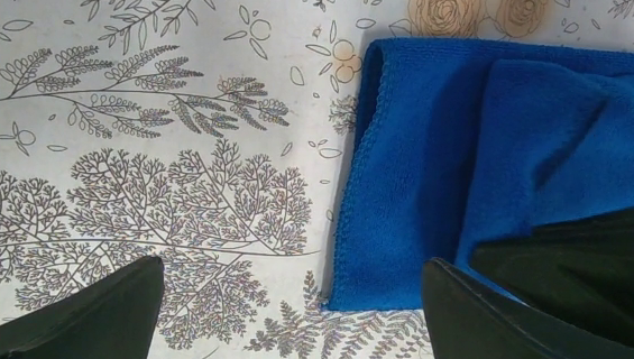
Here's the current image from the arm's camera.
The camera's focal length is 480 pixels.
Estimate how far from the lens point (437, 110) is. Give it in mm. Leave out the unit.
225
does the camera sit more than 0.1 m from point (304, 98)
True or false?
True.
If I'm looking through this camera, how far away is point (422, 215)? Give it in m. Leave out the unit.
0.244
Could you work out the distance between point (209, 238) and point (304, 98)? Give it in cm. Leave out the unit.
7.5
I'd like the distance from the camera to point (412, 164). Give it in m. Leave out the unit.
0.231
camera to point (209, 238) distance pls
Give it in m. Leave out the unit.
0.216
